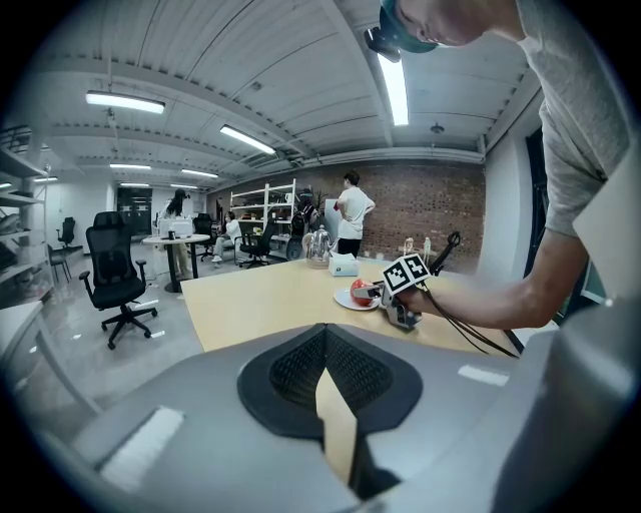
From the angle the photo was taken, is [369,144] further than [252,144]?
Yes

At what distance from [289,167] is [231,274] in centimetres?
411.4

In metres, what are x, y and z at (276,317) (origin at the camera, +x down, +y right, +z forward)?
(0.163, -0.112, 0.360)

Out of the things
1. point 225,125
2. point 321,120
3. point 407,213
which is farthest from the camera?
point 407,213

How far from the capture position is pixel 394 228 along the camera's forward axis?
2884 millimetres

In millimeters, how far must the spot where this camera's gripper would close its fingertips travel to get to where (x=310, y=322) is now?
272

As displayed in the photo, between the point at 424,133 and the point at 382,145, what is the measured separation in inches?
36.76

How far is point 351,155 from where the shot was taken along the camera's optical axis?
2.717 metres

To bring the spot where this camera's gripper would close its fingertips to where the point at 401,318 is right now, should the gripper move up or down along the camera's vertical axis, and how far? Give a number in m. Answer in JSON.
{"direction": "down", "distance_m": 0.107}

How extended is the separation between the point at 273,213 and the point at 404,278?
3713 millimetres

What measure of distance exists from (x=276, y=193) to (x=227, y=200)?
2441 millimetres

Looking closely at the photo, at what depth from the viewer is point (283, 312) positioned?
384mm

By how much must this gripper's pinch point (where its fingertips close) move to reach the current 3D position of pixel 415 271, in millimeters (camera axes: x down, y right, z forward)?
(-13, 200, 192)

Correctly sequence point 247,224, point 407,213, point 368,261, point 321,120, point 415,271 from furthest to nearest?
point 247,224 → point 368,261 → point 407,213 → point 321,120 → point 415,271

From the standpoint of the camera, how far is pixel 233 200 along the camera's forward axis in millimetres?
4770

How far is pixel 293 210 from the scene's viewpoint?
10.667 feet

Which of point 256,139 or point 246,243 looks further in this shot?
point 246,243

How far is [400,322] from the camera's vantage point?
12.84 inches

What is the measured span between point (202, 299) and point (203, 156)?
4.871 meters

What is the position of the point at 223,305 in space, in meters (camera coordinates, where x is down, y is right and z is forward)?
(0.147, -0.273, 0.372)

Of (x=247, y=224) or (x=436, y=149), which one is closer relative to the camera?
(x=436, y=149)

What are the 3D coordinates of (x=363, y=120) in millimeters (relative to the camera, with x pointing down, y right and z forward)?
(-2225, 707, 2017)

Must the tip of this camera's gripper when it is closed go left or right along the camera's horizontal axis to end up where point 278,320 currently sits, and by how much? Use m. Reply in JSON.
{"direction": "left", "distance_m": 0.112}

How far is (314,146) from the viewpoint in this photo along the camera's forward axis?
3.104 m

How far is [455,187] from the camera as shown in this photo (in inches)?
85.11

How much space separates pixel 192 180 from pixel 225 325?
22.491ft

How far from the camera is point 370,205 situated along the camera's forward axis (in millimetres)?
1975
